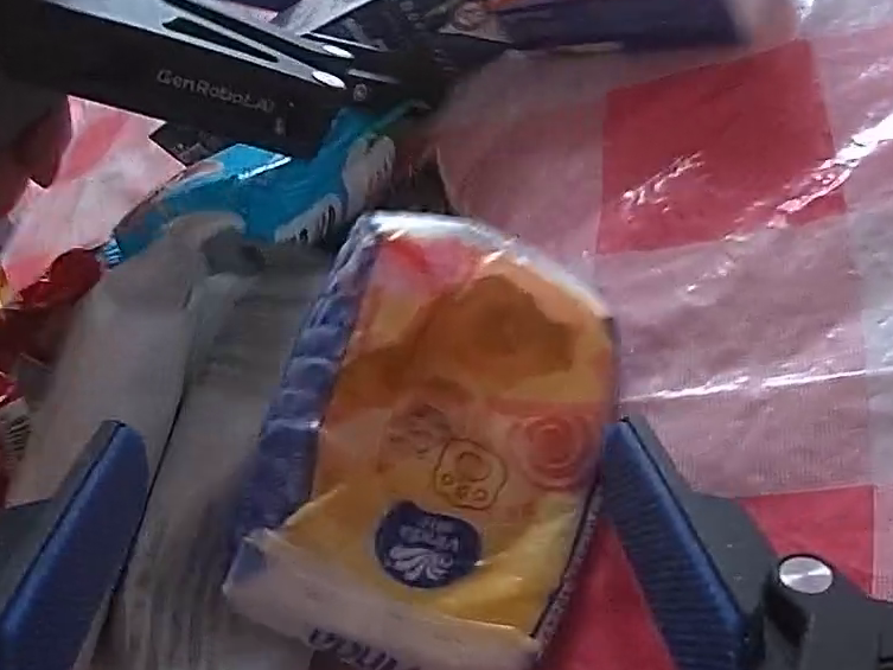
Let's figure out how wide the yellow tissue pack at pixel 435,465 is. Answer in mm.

57 millimetres.

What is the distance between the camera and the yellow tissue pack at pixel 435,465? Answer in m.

0.114 metres.

